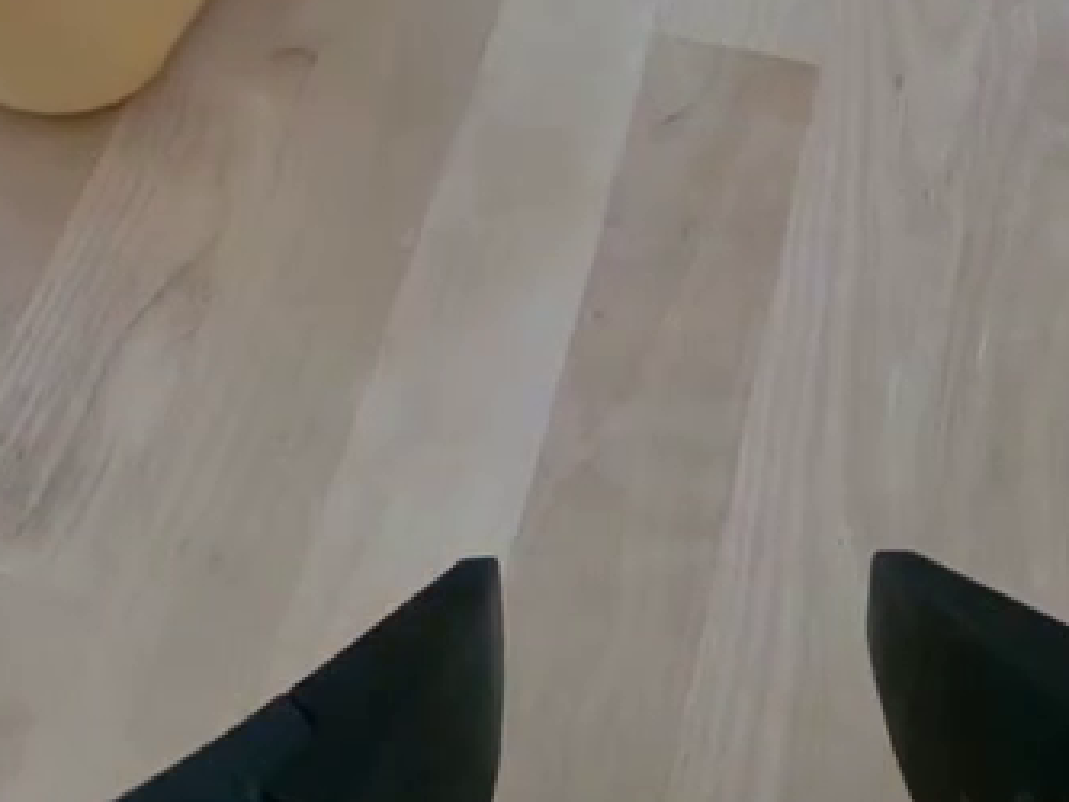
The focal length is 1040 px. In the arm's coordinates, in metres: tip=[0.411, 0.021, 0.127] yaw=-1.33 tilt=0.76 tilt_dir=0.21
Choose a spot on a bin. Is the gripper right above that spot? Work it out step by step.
Bin: pixel (30, 11)
Where the gripper would land: (616, 727)
Offset right in the picture ≈ -0.136 m
Offset up in the picture ≈ 0.154 m
Picture right, in the arm's axes = (cos(yaw), sin(yaw)) = (cos(-1.33), sin(-1.33)) = (0.238, -0.971)
Picture up, in the arm's axes = (-sin(yaw), cos(yaw)) = (0.971, 0.238)
Move = offset right · picture right + offset up · picture up = -0.136 · (0.238, -0.971) + 0.154 · (0.971, 0.238) = (0.117, 0.169) m
Target = tip + move = (0.411, 0.021) + (0.117, 0.169) = (0.528, 0.190) m
Length of the move = √(0.117² + 0.169²) = 0.206 m
Lined up (within 0.02 m)? 0.206 ≥ 0.02, so no
